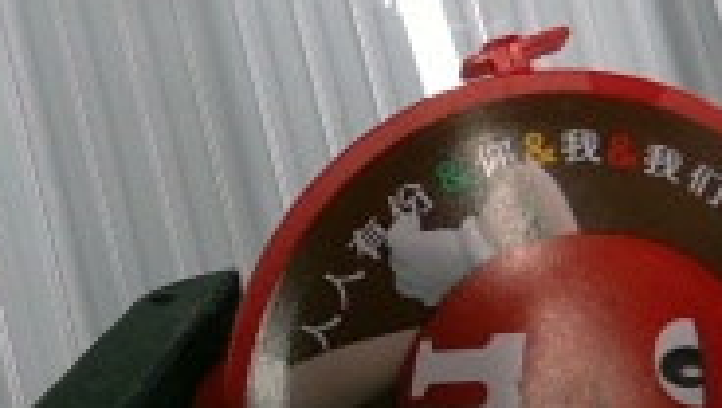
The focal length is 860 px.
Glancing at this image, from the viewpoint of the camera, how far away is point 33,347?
0.153 metres

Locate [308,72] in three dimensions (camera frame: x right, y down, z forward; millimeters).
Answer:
(-9, -24, 161)

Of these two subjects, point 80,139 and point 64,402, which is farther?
point 80,139

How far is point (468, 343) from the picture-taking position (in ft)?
0.219

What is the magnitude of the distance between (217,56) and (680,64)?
0.286 ft

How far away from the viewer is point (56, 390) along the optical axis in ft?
0.243

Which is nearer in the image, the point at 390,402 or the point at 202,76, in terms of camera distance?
the point at 390,402

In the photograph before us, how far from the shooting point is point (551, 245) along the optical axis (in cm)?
6.7

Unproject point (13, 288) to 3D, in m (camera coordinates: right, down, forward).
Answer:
(-0.059, 0.015, 0.154)

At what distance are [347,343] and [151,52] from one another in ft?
0.349

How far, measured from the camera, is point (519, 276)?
2.63 inches

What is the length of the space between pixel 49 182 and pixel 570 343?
116 millimetres

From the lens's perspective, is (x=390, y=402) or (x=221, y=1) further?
(x=221, y=1)

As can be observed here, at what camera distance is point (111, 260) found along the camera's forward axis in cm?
15.5

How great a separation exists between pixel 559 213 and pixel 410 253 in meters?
0.012

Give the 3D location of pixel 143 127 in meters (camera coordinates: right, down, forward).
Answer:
(-0.038, -0.013, 0.159)

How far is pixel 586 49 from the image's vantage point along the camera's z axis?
16.2 cm

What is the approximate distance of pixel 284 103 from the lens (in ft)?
0.524

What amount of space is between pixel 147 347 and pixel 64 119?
0.295ft

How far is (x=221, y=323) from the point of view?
0.090 meters
